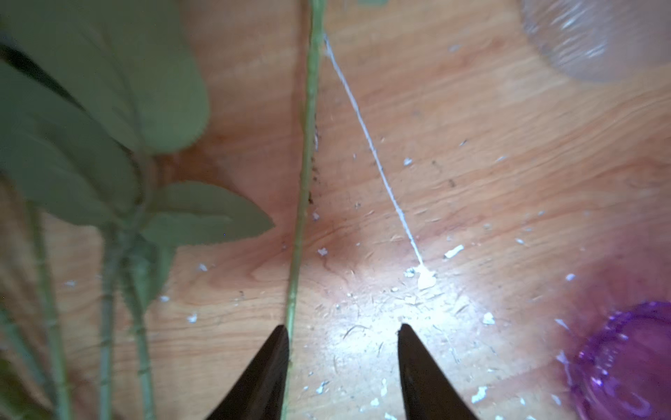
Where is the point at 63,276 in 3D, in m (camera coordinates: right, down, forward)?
(-0.147, 0.037, 0.124)

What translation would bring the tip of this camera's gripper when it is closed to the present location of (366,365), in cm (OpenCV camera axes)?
(1.5, 3.7, 4.1)

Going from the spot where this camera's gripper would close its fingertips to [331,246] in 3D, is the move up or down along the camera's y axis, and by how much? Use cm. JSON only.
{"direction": "up", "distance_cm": 2.9}

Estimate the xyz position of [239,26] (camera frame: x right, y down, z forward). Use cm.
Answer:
(-4.8, -7.7, 11.1)

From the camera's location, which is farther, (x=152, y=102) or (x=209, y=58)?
(x=209, y=58)

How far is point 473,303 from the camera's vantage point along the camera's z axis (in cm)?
13.2

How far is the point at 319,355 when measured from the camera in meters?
0.13

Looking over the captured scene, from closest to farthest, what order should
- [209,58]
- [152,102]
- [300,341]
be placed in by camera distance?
[152,102] → [209,58] → [300,341]

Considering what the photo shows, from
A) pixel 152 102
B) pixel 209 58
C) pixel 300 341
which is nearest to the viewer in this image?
pixel 152 102

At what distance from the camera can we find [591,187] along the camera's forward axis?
126 millimetres

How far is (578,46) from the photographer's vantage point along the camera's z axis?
0.12 meters

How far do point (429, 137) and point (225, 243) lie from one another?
4.66 inches

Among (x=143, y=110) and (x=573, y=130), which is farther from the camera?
(x=573, y=130)

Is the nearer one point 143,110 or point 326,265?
point 143,110

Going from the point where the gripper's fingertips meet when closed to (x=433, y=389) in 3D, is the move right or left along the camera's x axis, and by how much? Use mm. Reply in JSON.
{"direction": "right", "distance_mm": 26}

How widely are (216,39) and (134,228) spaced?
8.8cm

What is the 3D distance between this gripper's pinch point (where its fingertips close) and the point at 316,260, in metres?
0.04

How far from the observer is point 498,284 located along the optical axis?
0.13 m

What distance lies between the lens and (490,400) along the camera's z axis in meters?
0.14

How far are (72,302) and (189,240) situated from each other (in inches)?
3.00

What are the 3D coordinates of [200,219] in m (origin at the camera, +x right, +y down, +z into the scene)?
(-0.068, 0.008, 0.114)

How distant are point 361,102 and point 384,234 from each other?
65 mm

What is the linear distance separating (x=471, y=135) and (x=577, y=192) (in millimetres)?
66

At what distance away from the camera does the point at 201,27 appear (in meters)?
0.11

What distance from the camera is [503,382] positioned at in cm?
13.9

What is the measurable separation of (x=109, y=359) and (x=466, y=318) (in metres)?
0.20

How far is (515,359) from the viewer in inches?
5.40
